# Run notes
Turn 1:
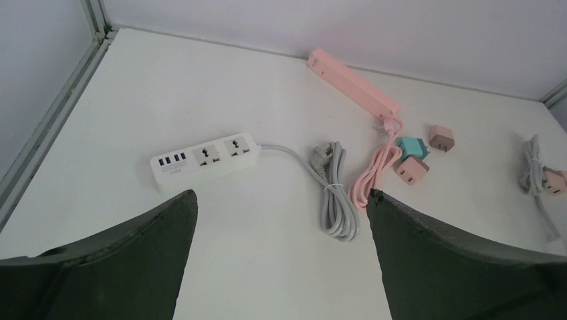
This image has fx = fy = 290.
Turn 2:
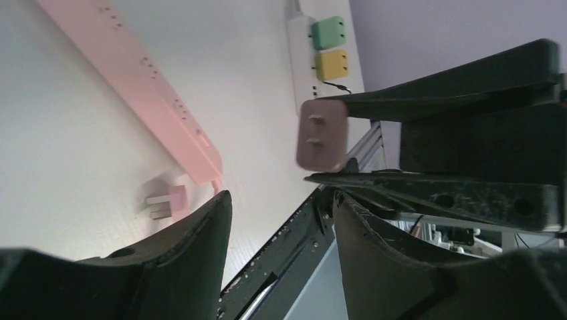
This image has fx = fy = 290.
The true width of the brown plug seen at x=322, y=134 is 28 mm.
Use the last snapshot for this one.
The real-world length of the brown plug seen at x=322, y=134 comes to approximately 42 mm.
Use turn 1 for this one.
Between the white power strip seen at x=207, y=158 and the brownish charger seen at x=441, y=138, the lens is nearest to the white power strip.
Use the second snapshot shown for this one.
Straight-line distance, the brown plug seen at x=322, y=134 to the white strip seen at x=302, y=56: 324 mm.
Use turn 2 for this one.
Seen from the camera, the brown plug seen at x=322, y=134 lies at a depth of 164 mm.
